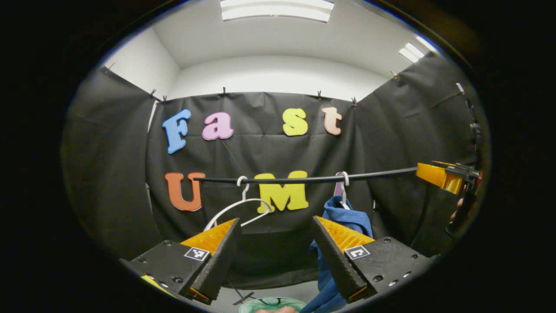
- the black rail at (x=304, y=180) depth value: 13.1 inches
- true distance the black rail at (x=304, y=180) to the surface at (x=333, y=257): 10.5 inches
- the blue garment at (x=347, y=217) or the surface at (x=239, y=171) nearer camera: the blue garment at (x=347, y=217)
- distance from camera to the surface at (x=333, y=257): 2.7 inches
